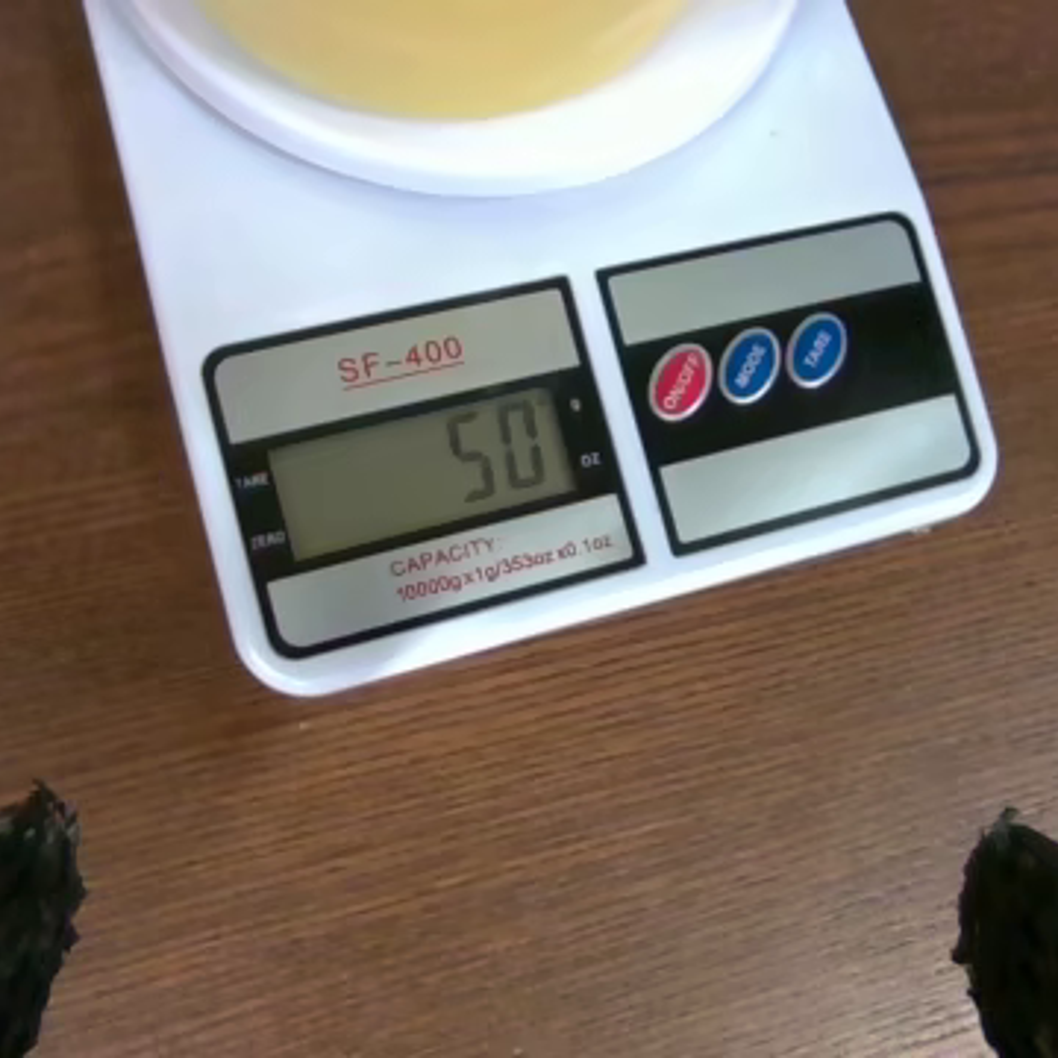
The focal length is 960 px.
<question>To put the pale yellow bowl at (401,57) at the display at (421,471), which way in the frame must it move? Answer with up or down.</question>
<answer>down</answer>
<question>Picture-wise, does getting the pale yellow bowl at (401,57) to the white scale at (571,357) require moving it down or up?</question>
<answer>down</answer>
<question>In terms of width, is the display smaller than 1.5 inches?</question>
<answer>Yes</answer>
